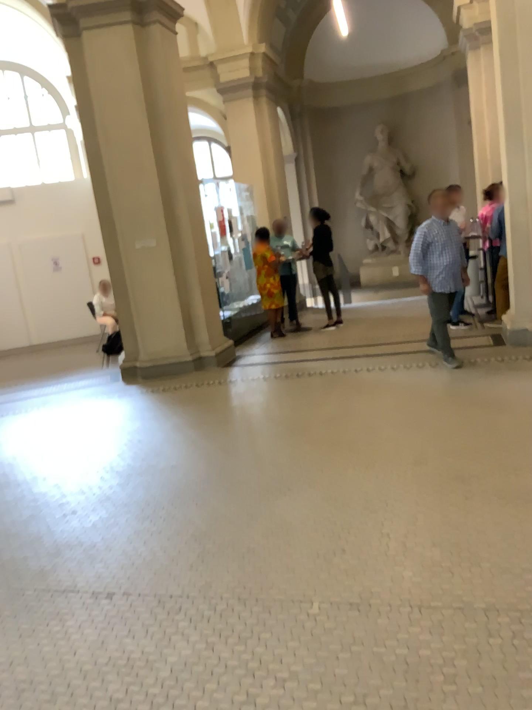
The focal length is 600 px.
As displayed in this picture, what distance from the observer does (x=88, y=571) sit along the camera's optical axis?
9.59 feet

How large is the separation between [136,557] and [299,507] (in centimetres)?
90

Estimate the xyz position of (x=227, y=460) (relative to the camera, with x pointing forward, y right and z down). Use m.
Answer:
(4.15, -0.28, 0.75)

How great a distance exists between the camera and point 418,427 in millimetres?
4262

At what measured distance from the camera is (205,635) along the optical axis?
2309mm

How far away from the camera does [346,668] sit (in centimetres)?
203

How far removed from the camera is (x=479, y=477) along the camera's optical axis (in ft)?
10.9

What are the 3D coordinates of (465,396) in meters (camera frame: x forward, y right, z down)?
(4.76, 1.58, 0.35)

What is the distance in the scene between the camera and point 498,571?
245 centimetres

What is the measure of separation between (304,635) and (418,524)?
3.07 ft

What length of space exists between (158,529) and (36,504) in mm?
1045

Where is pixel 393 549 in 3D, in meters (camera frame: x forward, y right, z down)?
(2.72, 0.58, 0.89)

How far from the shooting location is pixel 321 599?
95.5 inches

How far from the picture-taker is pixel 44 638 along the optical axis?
8.03ft

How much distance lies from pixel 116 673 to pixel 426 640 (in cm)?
112

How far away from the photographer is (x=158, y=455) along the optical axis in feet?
14.5
